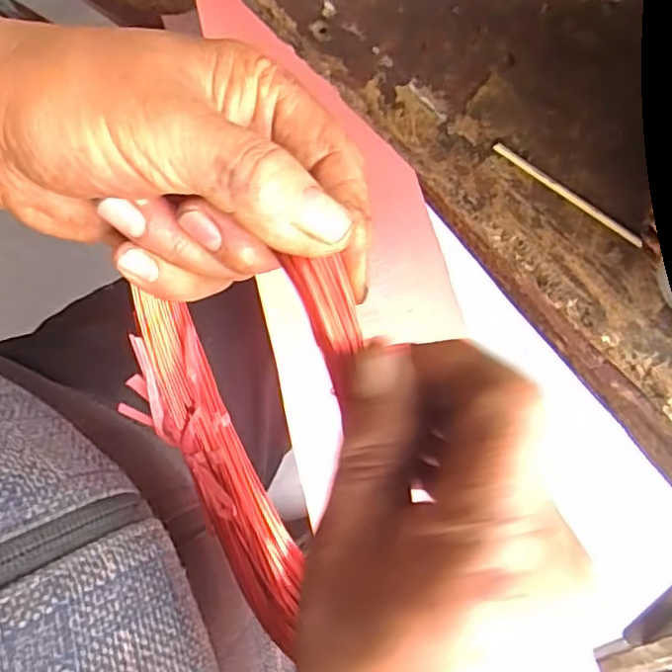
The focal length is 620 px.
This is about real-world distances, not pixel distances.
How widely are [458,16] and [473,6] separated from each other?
0.011 m

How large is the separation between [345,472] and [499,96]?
237 millimetres

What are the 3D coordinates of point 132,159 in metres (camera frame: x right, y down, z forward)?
(-0.059, -0.052, 0.181)

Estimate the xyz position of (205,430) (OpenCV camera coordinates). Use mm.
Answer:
(-56, 40, 263)

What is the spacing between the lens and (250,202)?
0.598 ft

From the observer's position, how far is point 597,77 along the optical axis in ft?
1.084

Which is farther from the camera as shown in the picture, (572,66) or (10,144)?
(572,66)

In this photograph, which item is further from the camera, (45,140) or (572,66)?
(572,66)

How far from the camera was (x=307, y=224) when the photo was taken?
0.189 m

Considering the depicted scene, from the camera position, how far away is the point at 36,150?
0.603 feet

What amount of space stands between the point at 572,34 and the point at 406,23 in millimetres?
91

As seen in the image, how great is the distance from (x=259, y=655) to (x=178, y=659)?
0.144 meters

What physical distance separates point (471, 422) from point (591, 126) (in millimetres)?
232

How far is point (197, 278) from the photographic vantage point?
229mm

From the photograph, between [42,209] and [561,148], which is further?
[561,148]

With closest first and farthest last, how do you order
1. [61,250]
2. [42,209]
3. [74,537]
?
[74,537], [42,209], [61,250]

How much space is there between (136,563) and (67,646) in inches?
1.05

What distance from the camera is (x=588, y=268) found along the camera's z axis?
0.303m

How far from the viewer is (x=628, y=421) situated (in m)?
0.442

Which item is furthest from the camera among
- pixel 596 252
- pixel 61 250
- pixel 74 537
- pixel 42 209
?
pixel 61 250

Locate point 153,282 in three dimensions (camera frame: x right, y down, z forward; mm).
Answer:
(-67, -20, 227)

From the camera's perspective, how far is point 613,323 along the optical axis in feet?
0.971

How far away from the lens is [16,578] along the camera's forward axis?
0.515ft
